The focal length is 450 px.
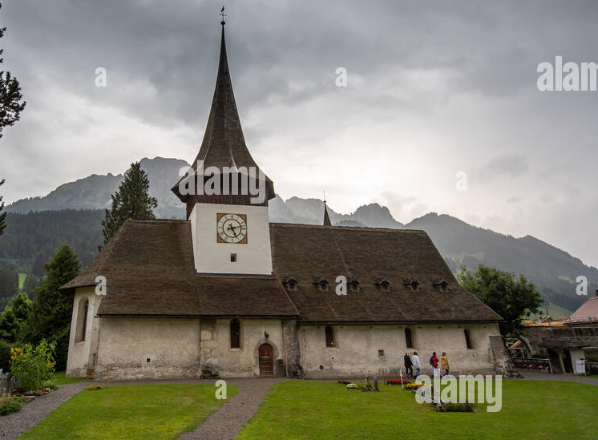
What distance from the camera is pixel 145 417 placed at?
15599mm

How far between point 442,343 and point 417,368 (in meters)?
5.83

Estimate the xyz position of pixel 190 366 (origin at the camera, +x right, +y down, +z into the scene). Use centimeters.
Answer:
(-650, 874, 2626)

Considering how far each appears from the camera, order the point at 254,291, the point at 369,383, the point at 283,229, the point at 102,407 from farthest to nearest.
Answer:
the point at 283,229
the point at 254,291
the point at 369,383
the point at 102,407

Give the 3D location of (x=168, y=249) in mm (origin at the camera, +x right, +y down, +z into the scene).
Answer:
(-9208, 2131, 30876)

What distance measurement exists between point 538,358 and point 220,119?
3547 cm

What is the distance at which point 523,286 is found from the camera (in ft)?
147

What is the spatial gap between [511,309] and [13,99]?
43.1 m

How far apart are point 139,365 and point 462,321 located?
2228 cm

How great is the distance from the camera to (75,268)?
3597cm

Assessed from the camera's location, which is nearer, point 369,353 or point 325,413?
point 325,413

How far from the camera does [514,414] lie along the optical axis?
19.5 meters

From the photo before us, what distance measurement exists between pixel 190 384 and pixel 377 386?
9587 millimetres

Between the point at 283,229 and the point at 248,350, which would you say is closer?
the point at 248,350

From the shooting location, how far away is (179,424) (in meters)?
14.8

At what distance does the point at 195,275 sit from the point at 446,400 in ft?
54.3

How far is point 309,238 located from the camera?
3765 cm

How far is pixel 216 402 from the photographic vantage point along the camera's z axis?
18830mm

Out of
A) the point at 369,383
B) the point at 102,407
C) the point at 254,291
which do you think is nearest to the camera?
the point at 102,407

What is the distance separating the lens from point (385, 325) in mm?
32341

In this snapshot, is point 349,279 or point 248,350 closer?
point 248,350

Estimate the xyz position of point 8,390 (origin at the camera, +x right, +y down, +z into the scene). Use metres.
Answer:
(-13.01, 7.72, 18.52)

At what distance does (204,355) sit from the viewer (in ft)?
86.9
